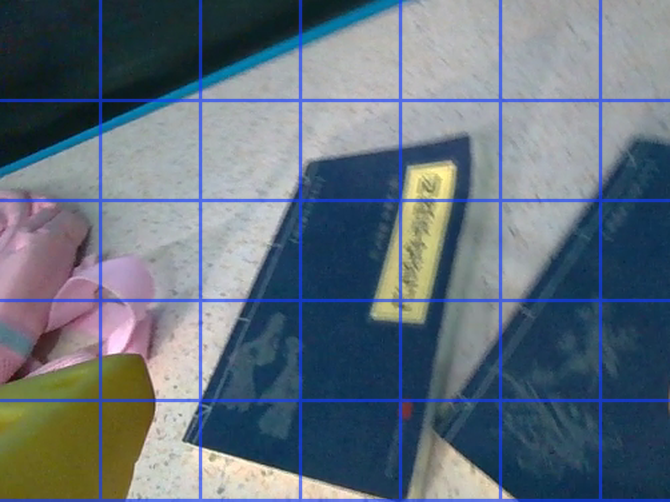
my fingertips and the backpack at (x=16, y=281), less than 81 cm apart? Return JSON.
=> {"value": true}
